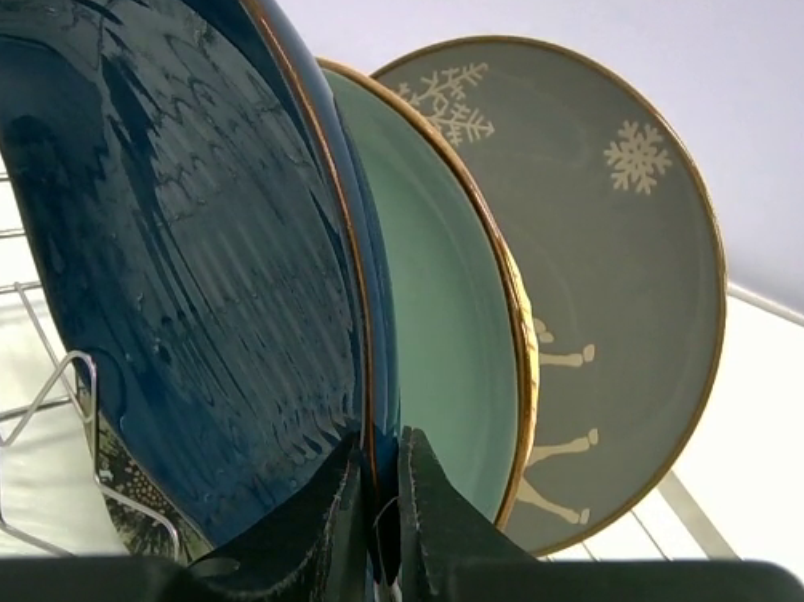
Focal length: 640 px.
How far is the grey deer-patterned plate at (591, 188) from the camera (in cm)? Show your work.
Actual size ≈ 17.6 cm
Opposite edges: (513, 37), (644, 493)
Size in pixels = √((644 − 513)² + (493 − 37)²) = 474 px
Depth = focal length × actual size ÷ size in pixels = 640 × 17.6 ÷ 474 = 23.8 cm
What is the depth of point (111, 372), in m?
0.202
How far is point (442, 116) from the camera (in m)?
0.267
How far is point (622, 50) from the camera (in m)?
0.503
